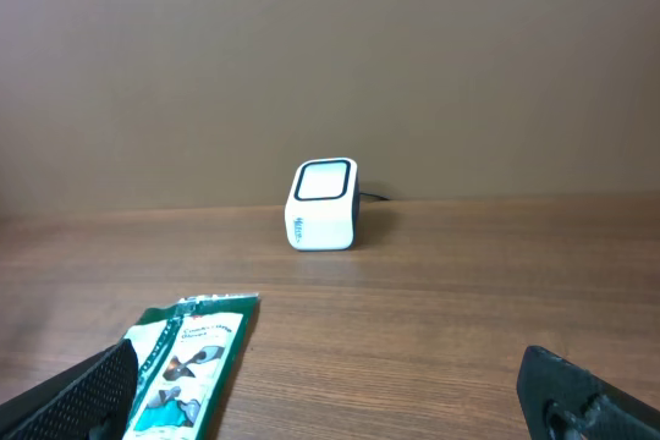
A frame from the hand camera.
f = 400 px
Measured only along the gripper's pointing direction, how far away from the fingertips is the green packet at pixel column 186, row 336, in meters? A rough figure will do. The green packet at pixel column 186, row 336 is 0.22 m ahead.
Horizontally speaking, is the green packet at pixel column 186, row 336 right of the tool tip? No
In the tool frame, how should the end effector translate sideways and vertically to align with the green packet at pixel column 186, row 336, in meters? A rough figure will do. It's 0.14 m to the left and 0.19 m down in the gripper's frame.
